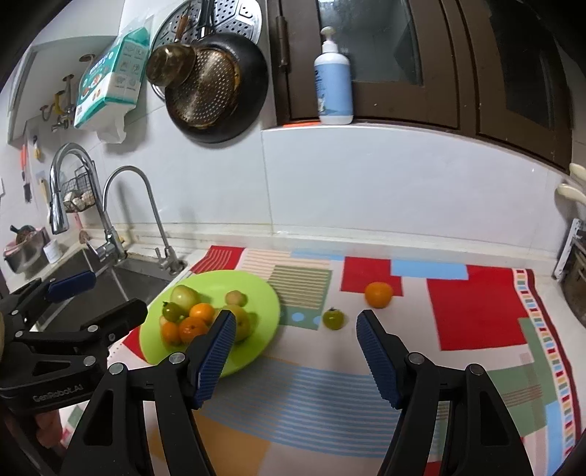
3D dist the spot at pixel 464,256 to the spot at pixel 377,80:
0.374 m
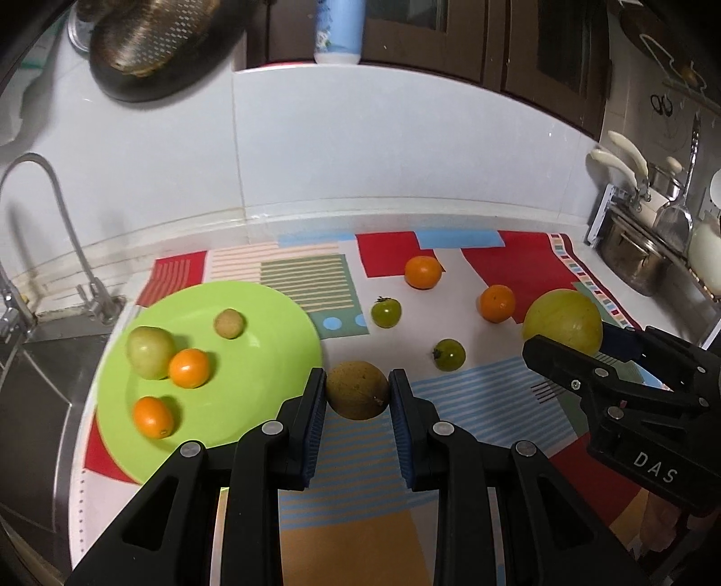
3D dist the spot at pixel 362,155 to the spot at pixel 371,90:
0.091 m
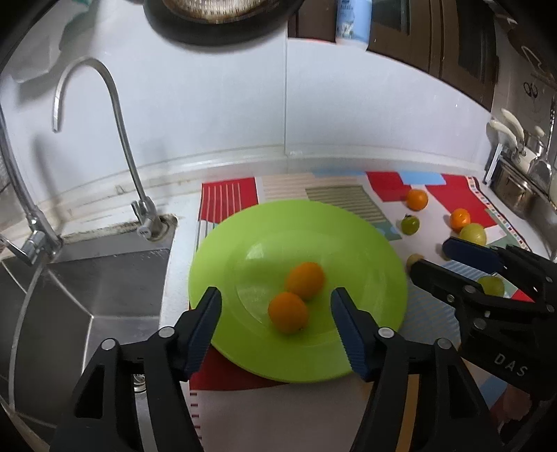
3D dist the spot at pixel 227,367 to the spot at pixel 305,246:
0.154 m
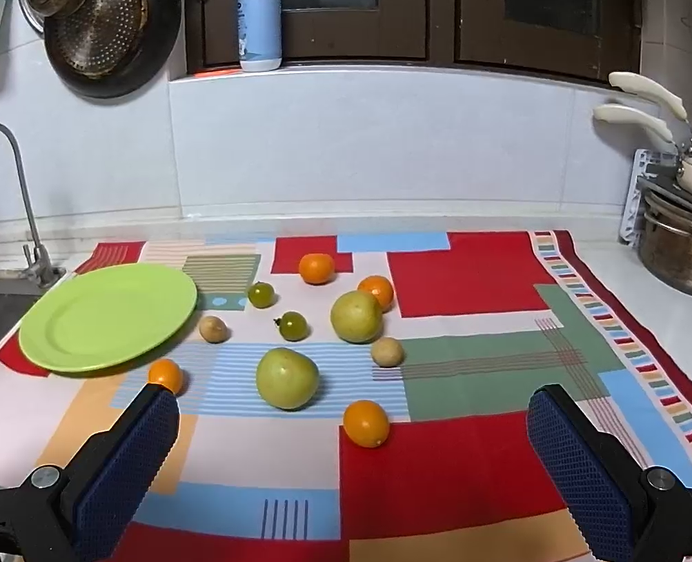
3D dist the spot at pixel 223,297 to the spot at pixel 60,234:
0.367 m
